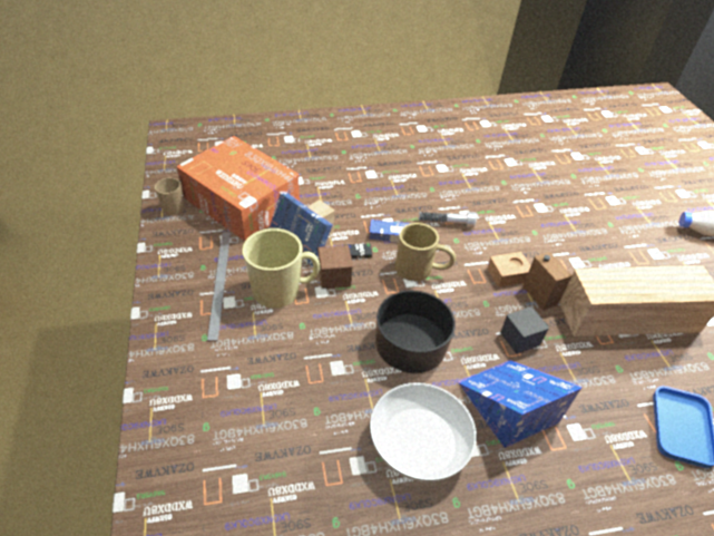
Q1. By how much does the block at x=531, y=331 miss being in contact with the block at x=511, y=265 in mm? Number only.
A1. 89

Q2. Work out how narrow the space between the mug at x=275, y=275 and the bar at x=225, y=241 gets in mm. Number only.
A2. 51

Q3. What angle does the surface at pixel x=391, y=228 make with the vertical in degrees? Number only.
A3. 73

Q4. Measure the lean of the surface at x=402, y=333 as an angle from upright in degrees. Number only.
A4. 90

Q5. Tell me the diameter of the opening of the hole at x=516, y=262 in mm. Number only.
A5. 25

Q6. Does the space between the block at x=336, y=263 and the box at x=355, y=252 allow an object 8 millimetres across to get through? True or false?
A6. true

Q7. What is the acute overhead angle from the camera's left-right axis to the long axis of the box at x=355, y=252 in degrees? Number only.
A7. 6

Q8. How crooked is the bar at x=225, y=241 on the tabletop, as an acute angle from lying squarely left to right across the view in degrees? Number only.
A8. 86

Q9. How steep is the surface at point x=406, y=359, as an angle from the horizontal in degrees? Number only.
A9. 87

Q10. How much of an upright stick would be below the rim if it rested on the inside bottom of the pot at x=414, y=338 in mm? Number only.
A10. 57

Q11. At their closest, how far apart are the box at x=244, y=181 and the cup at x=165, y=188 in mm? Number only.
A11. 11

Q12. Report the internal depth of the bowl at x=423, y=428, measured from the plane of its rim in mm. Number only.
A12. 36

